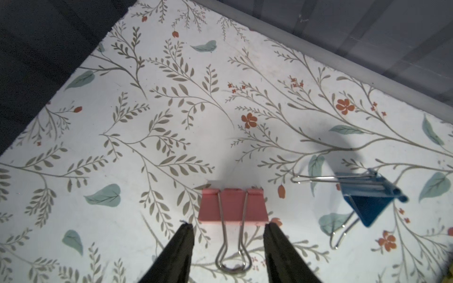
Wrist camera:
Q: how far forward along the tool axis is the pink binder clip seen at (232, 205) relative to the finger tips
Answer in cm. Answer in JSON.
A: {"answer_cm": 2.4}
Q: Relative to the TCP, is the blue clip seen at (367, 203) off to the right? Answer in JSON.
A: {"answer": true}
